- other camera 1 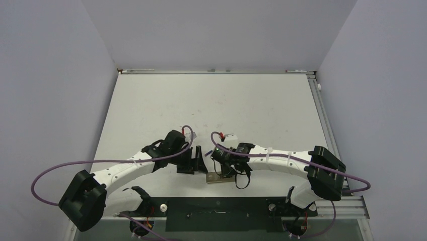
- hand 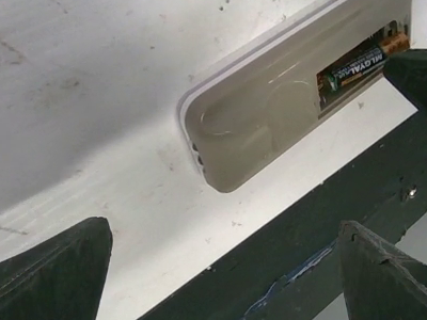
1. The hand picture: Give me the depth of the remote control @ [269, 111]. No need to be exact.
19 centimetres.
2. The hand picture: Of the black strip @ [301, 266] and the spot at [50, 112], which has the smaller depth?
The spot at [50, 112].
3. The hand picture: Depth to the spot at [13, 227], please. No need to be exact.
17 centimetres.
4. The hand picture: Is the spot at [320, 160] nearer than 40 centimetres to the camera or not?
Yes.
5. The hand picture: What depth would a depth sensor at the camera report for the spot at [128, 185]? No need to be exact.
19 centimetres.
